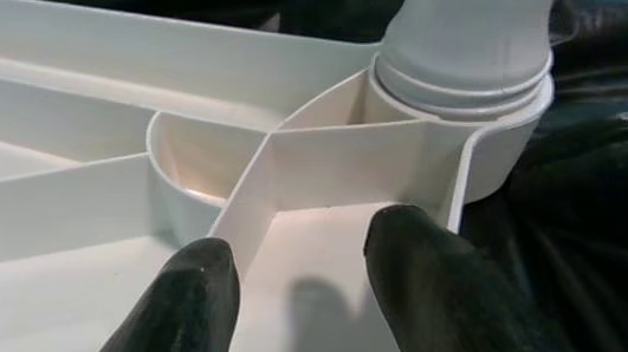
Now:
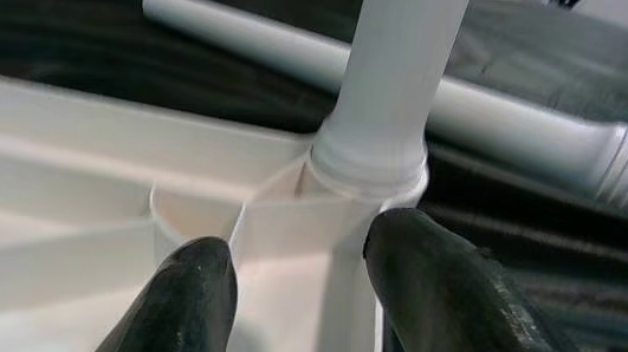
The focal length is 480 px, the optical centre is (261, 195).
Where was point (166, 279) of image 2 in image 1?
on the gripper
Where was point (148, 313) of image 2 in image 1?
on the gripper
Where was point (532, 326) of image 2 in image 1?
on the gripper
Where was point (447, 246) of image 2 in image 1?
on the gripper
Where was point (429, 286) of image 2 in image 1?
on the gripper
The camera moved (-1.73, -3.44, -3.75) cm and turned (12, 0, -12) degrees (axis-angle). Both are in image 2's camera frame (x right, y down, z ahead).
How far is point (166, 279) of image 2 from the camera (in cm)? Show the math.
Match in image 1: it moves with the camera, so can't triangulate
Depth ≈ 7.7 cm
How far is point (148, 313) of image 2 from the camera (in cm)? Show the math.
Match in image 1: it moves with the camera, so can't triangulate
Depth ≈ 6.8 cm
